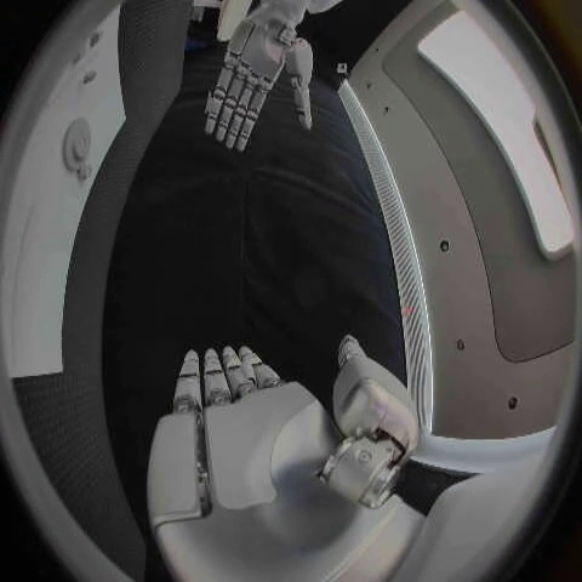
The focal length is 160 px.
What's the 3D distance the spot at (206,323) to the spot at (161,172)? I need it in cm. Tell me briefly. About 61.9 cm, straight-line.
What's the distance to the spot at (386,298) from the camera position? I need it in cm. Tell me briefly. Around 107.8 cm.
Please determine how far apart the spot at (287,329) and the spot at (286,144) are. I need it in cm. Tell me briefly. Looks like 98.7 cm.
